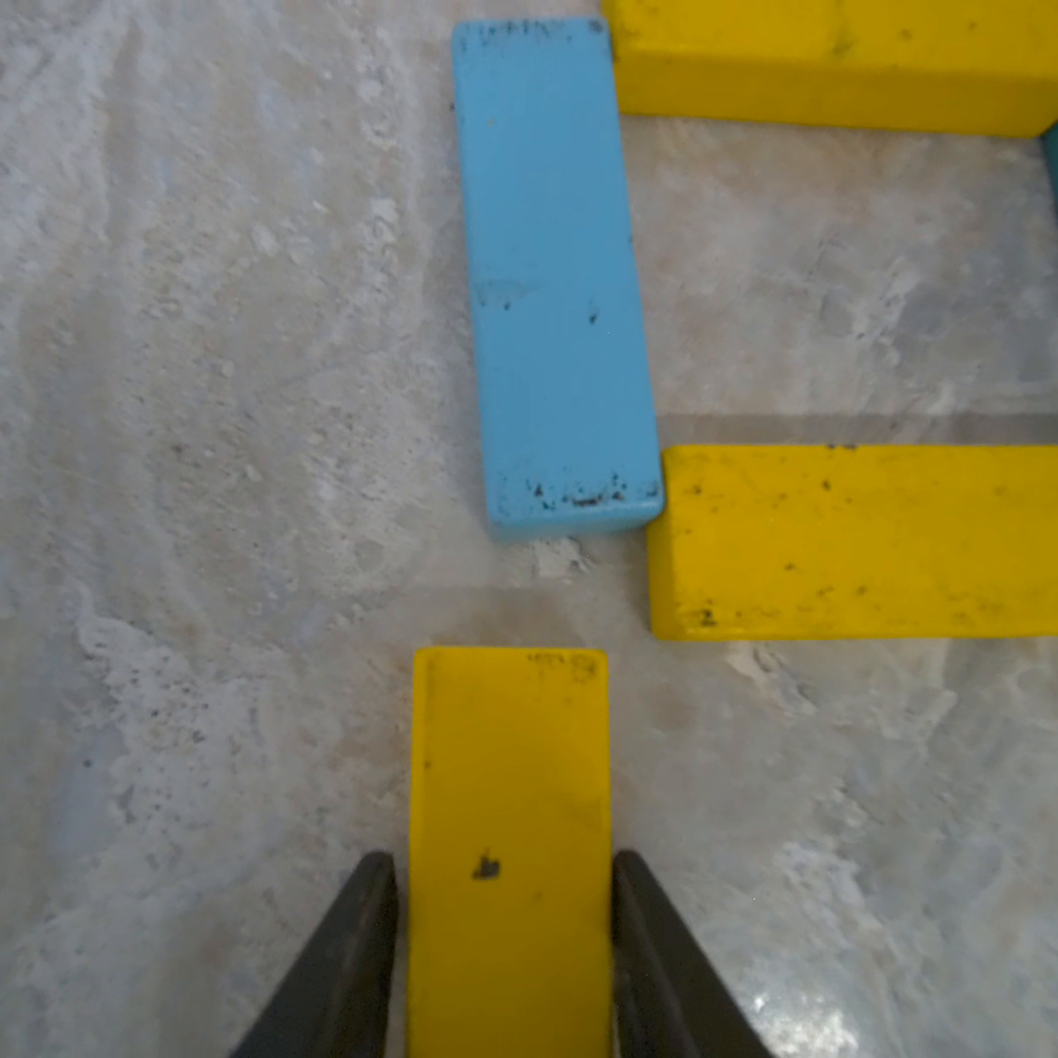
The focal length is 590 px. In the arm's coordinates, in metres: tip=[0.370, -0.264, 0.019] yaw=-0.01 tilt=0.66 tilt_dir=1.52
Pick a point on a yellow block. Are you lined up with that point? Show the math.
Yellow block: pixel (509, 749)
Where the gripper would land if lowered vertically: (505, 874)
Gap right in the image ≈ 0.000 m
Gap up in the image ≈ 0.020 m
Image right, in the arm's axes = (cos(yaw), sin(yaw)) = (cos(-0.01), sin(-0.01)) = (1.000, -0.010)
Image up, in the arm's axes = (-sin(yaw), cos(yaw)) = (0.010, 1.000)
Move = gap right · image right + gap up · image up = 0.000 · (1.000, -0.010) + 0.020 · (0.010, 1.000) = (0.000, 0.020) m
New position = tip + move = (0.370, -0.264) + (0.000, 0.020) = (0.370, -0.244) m
Distance to move = √(0.000² + 0.020²) = 0.02000 m
Lined up (within 0.02 m)? 0.02000 ≥ 0.02, so no
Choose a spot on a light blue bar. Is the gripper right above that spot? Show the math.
Light blue bar: pixel (554, 276)
Where the gripper would land if lowered vertically: (505, 874)
Gap right in the image ≈ 0.008 m
Gap up in the image ≈ 0.091 m
Image right, in the arm's axes = (cos(yaw), sin(yaw)) = (cos(-0.01), sin(-0.01)) = (1.000, -0.010)
Image up, in the arm's axes = (-sin(yaw), cos(yaw)) = (0.010, 1.000)
Move = gap right · image right + gap up · image up = 0.008 · (1.000, -0.010) + 0.091 · (0.010, 1.000) = (0.009, 0.091) m
New position = tip + move = (0.370, -0.264) + (0.009, 0.091) = (0.379, -0.173) m
Distance to move = √(0.009² + 0.091²) = 0.091 m
Lined up (within 0.02 m)? 0.091 ≥ 0.02, so no
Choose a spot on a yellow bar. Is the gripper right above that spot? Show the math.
Yellow bar: pixel (934, 540)
Where the gripper would land if lowered vertically: (505, 874)
Gap right in the image ≈ 0.069 m
Gap up in the image ≈ 0.049 m
Image right, in the arm's axes = (cos(yaw), sin(yaw)) = (cos(-0.01), sin(-0.01)) = (1.000, -0.010)
Image up, in the arm's axes = (-sin(yaw), cos(yaw)) = (0.010, 1.000)
Move = gap right · image right + gap up · image up = 0.069 · (1.000, -0.010) + 0.049 · (0.010, 1.000) = (0.069, 0.048) m
New position = tip + move = (0.370, -0.264) + (0.069, 0.048) = (0.439, -0.216) m
Distance to move = √(0.069² + 0.048²) = 0.084 m
Lined up (within 0.02 m)? 0.084 ≥ 0.02, so no
